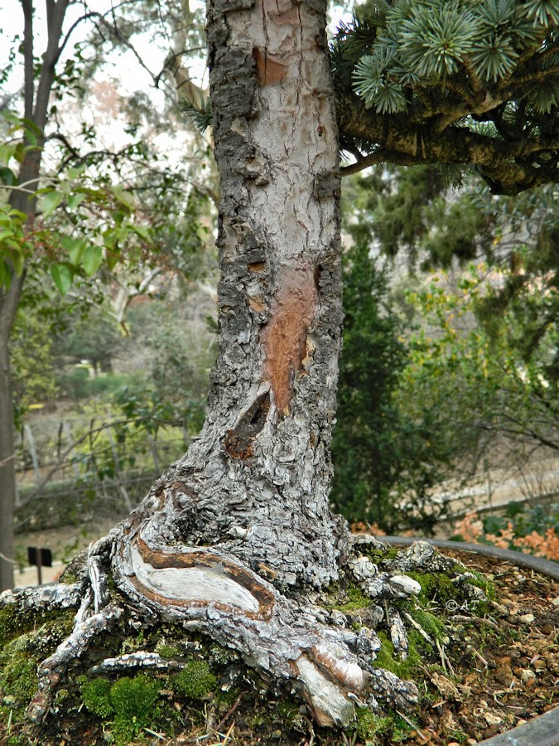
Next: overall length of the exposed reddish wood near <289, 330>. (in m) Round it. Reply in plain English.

around 0.13m

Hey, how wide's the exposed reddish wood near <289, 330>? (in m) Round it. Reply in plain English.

I'd say 0.04m.

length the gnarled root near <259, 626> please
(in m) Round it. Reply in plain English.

Maybe 0.26m.

